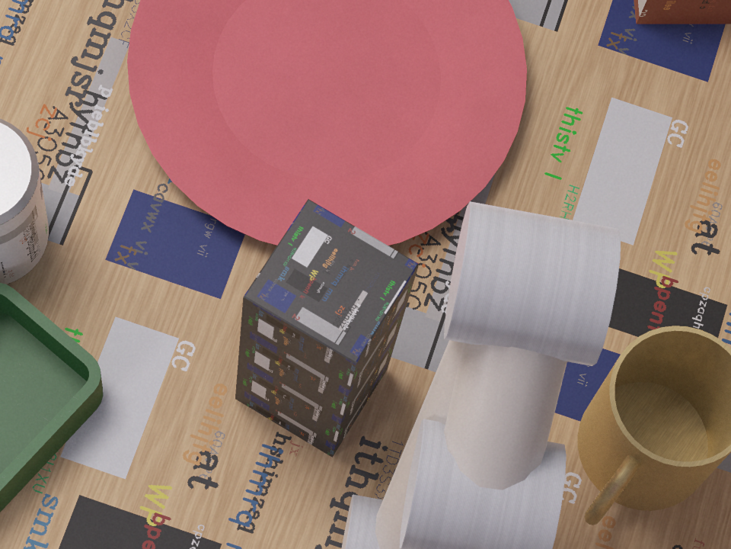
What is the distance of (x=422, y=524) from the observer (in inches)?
44.57

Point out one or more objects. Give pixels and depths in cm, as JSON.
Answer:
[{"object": "box", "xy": [320, 326], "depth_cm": 116.8}]

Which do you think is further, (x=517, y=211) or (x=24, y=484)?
(x=24, y=484)

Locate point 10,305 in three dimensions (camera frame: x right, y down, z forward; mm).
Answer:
(-220, 19, 1335)

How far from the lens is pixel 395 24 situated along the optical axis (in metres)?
1.449

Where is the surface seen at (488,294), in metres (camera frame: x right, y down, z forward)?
(0.061, 0.010, 1.069)

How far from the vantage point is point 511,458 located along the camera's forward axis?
1.120 meters

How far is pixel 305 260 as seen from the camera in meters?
1.180

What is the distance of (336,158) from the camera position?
1.413 meters

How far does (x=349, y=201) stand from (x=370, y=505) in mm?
225

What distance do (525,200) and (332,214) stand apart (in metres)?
0.259

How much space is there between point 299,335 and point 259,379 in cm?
12.2

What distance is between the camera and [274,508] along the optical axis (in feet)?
4.380

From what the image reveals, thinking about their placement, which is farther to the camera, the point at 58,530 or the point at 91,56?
the point at 91,56

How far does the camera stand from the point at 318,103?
1425 mm

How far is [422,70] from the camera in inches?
56.66

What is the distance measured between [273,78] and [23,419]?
282 millimetres

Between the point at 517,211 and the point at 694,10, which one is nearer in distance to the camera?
the point at 517,211
